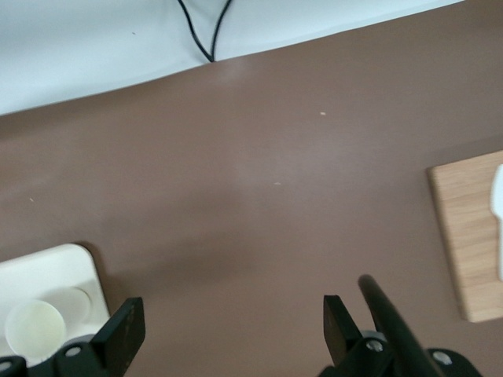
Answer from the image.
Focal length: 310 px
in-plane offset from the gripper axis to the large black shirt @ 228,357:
Large black shirt not visible.
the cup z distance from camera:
415 millimeters.
